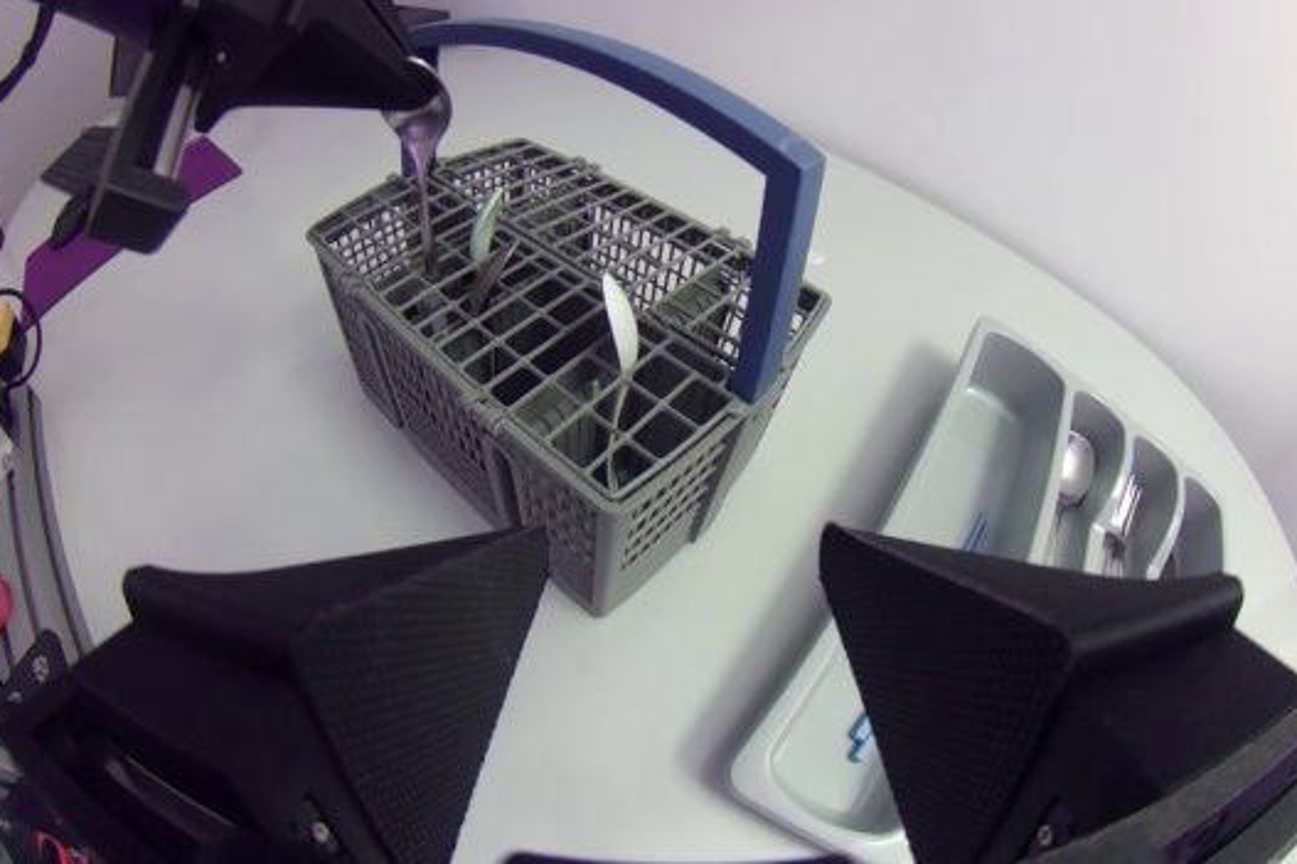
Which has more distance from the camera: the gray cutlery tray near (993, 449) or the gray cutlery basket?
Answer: gray cutlery tray
